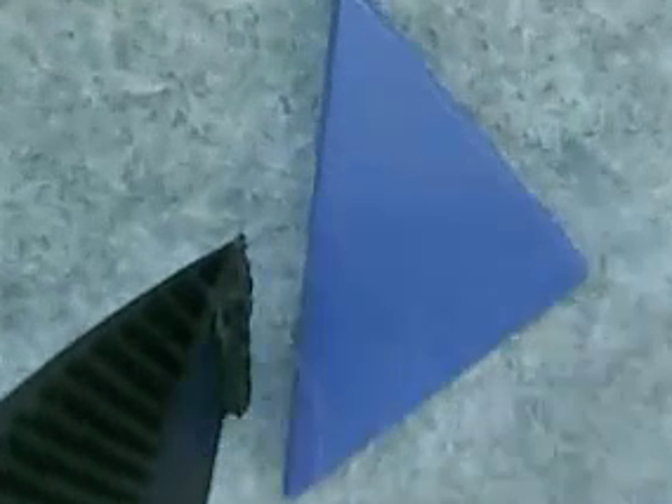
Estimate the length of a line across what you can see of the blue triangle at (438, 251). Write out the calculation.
True size ≈ 3.5 cm
Opposite edges: (308, 237), (585, 268)
Size in pixels = √((585 − 308)² + (268 − 237)²) = 279 px
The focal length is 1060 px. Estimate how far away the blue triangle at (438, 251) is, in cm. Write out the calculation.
Depth = focal length × true size / size in pixels = 1060 × 3.5 / 279 = 13.3 cm
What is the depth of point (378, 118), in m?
0.14
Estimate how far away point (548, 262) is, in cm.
13.5
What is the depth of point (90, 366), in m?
0.10
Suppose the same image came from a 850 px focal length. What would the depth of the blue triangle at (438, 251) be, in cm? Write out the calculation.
Depth = focal length × true size / size in pixels = 850 × 3.5 / 279 = 10.7 cm
